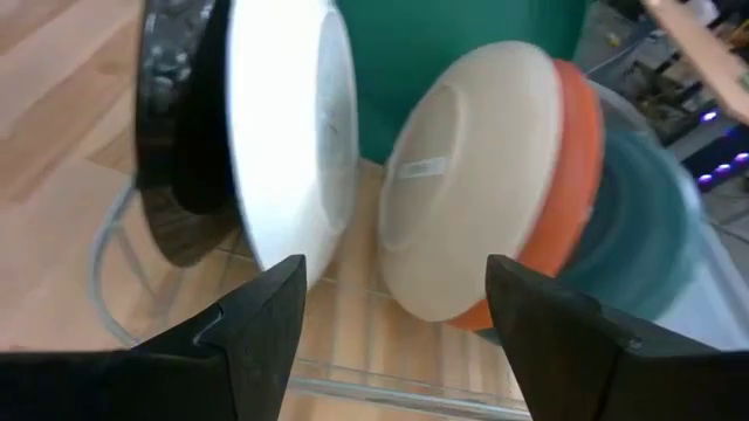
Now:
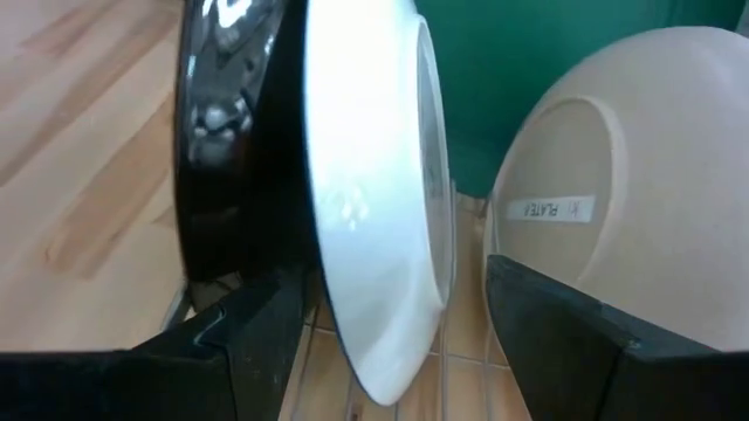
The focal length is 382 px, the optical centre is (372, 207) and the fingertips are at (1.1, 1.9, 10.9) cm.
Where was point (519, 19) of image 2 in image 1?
[427, 20]
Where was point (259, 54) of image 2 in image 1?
[198, 16]
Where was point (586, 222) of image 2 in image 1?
[441, 174]
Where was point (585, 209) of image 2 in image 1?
[442, 165]
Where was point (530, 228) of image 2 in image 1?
[411, 182]
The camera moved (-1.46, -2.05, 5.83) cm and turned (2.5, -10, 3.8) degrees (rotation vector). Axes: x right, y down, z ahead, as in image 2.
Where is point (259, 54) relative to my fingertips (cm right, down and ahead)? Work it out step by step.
Same point in image 1: (198, 16)
Lens distortion: small
With the camera's turn undone = (198, 16) rotated by (-2.5, 10, -3.8) degrees = (265, 56)
Disparity in x = 265 - 259 = 6 px, too small to triangulate
Depth by eye ~ 9.2 cm
Right of the camera = (x - centre x) * depth / focal length = (259 - 372) * 9.2 / 382 = -2.7 cm
Down from the camera = (y - centre y) * depth / focal length = (54 - 207) * 9.2 / 382 = -3.7 cm
From the fingertips = (right, down, depth) - fingertips = (-2.7, -3.7, 9.2) - (1.1, 1.9, 10.9) = (-3.8, -5.6, -1.7) cm
Between the fingers? no
